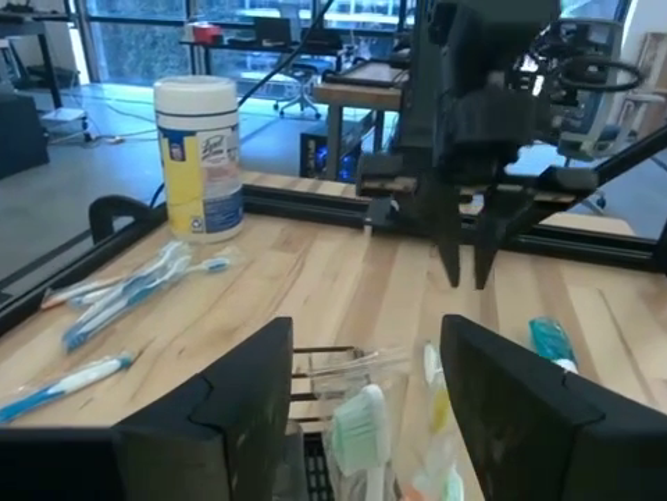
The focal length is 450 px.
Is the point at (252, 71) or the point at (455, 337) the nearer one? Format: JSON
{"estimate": "point at (455, 337)"}
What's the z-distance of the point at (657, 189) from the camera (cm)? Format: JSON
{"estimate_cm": 325.6}
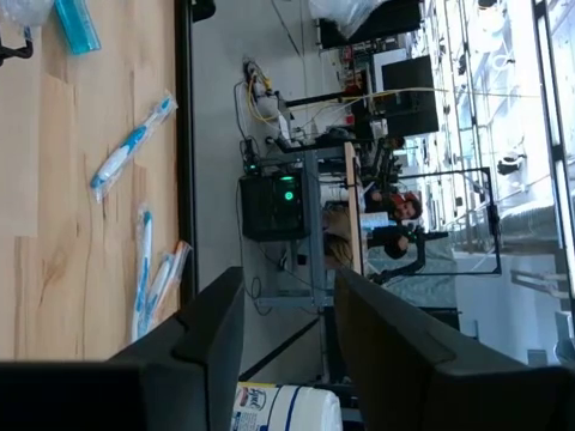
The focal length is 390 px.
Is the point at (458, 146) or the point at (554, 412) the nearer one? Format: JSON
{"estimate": "point at (554, 412)"}
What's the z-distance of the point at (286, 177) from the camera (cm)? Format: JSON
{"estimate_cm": 311.8}
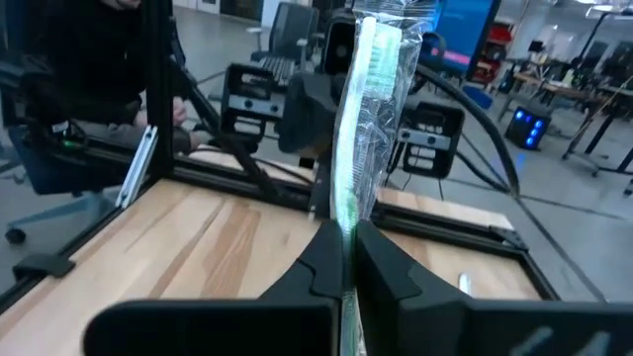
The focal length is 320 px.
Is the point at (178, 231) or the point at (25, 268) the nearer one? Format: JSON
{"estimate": "point at (25, 268)"}
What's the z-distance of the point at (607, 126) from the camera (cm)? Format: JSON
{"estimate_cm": 464.8}
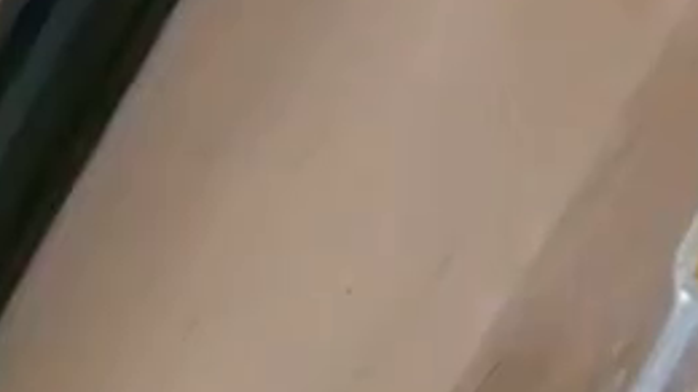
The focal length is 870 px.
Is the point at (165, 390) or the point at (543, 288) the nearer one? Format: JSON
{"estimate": "point at (543, 288)"}
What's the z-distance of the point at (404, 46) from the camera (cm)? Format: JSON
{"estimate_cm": 17.3}
